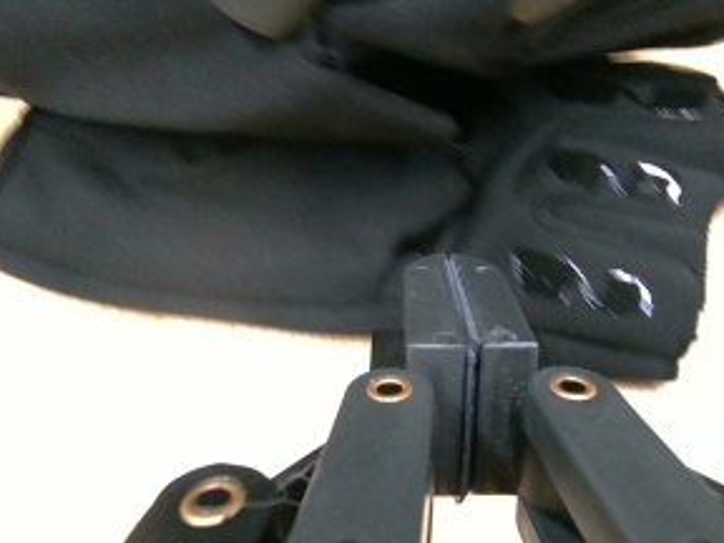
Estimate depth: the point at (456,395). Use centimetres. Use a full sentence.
From the viewpoint of this photo, the point at (456,395) is 7 cm away.
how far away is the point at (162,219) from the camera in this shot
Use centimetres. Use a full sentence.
The point at (162,219) is at a depth of 15 cm.
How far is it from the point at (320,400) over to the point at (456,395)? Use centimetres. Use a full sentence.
In the real scene, the point at (320,400) and the point at (456,395) are separated by 5 cm, point to point.
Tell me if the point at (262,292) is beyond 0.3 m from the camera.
nope
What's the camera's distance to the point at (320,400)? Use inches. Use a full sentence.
The distance between the lens and the point at (320,400) is 5 in.
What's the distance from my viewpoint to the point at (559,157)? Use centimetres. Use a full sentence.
In this image, the depth of the point at (559,157) is roughly 15 cm.
